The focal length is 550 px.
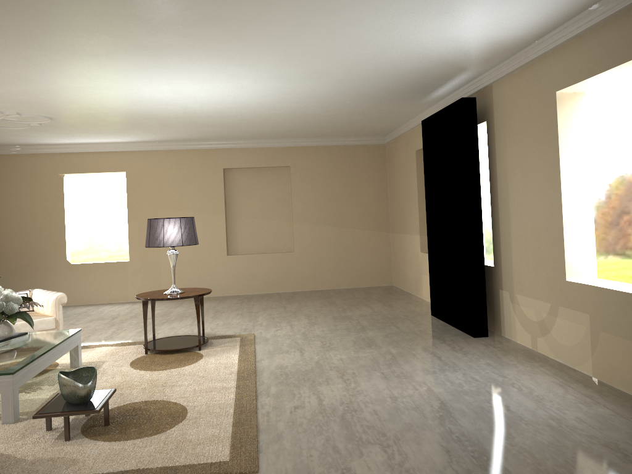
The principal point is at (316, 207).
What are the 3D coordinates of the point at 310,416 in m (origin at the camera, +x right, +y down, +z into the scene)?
(-0.03, 1.19, 3.13)

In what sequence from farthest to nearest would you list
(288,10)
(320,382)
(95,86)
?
(95,86), (320,382), (288,10)

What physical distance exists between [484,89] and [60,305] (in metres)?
4.37

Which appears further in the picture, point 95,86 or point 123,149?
point 123,149

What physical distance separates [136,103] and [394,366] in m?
3.61

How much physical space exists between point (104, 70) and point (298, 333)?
296cm

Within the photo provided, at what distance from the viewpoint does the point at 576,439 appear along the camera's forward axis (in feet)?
8.70

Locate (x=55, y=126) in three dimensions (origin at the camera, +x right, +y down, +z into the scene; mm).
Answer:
(-3150, -979, 6618)

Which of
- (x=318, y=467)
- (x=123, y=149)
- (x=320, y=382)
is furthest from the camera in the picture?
(x=123, y=149)

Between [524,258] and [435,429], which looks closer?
[435,429]

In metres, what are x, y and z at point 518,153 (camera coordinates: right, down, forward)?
(1.65, -0.44, 4.45)

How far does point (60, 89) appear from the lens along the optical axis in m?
4.86

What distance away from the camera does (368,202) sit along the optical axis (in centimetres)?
862

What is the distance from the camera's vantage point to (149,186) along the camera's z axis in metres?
8.22

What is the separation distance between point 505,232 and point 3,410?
3.92 metres

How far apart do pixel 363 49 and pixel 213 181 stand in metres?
4.74

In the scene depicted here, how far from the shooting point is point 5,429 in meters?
3.10

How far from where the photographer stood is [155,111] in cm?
597

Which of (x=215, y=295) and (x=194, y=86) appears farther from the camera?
(x=215, y=295)

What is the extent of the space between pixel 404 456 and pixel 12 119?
5.58m

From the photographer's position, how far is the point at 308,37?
12.3 ft

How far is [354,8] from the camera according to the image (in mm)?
3246

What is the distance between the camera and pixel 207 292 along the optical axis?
4882 millimetres
